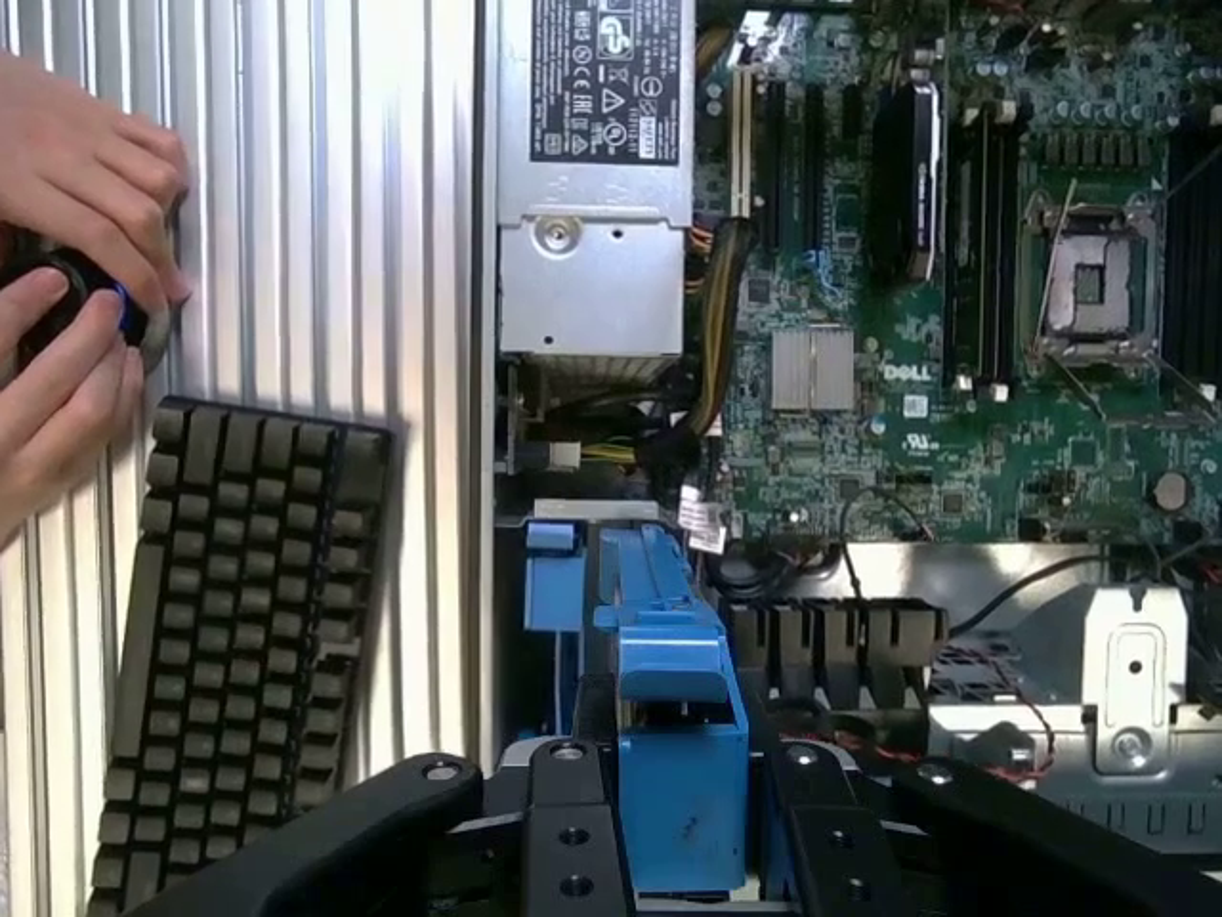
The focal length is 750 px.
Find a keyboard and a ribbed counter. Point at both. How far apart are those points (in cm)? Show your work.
Keyboard: pixel (241, 652), depth ≈ 39.8 cm
Ribbed counter: pixel (411, 230), depth ≈ 42.3 cm
Offset in the image plane ≈ 24.7 cm
Depth offset = 42.3 - 39.8 = 2.5 cm
Straight-line distance = √(offset in the image plane² + depth offset²) = √(24.7² + 2.5²) = 24.8 cm
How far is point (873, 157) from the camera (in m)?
0.407
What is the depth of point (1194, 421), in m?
0.416
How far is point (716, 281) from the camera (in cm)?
32.3
